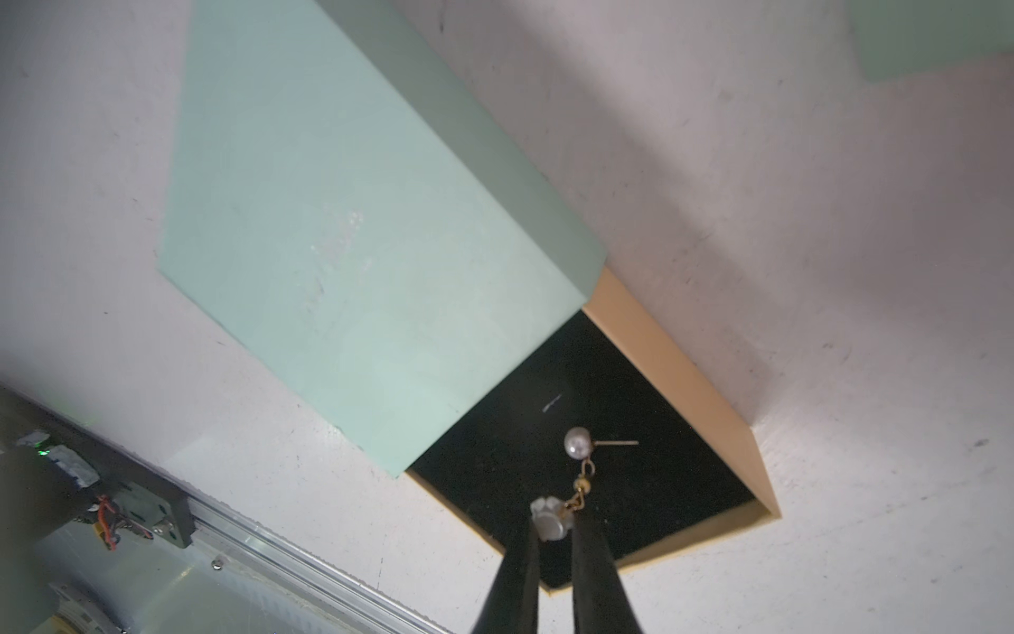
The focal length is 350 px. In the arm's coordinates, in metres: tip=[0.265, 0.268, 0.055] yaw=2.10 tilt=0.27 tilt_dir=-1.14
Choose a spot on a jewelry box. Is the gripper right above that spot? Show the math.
Jewelry box: at (357, 220)
Going straight down, the gripper lands at: (556, 443)
Error right in the image ≈ -0.045 m
Error up in the image ≈ 0.072 m
Image right, in the arm's axes = (cos(yaw), sin(yaw)) = (cos(2.10), sin(2.10)) = (-0.505, 0.863)
Image up, in the arm's axes = (-sin(yaw), cos(yaw)) = (-0.863, -0.505)
Move = error right × image right + error up × image up = -0.045 × (-0.505, 0.863) + 0.072 × (-0.863, -0.505) = (-0.039, -0.075) m
Goal = tip + move = (0.265, 0.268) + (-0.039, -0.075) = (0.226, 0.193) m
Distance to move = √((-0.039)² + (-0.075)²) = 0.085 m
Lined up (within 0.02 m)? 0.085 ≥ 0.02, so no
